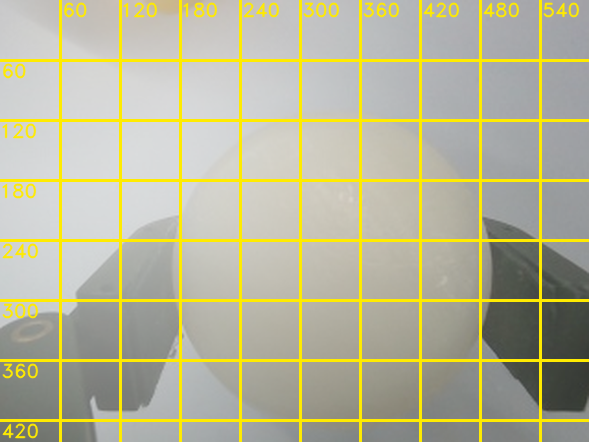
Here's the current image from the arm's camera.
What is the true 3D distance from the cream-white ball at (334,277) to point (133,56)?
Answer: approx. 16.2 centimetres
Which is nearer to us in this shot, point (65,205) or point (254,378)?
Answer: point (254,378)
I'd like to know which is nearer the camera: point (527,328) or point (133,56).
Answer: point (527,328)
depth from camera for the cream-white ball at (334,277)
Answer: approx. 6.4 centimetres
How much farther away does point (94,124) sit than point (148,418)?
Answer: approx. 3.8 centimetres
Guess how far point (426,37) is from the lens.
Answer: approx. 15.4 centimetres
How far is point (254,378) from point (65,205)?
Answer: approx. 13.3 centimetres
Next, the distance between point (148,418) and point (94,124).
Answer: approx. 12.1 centimetres
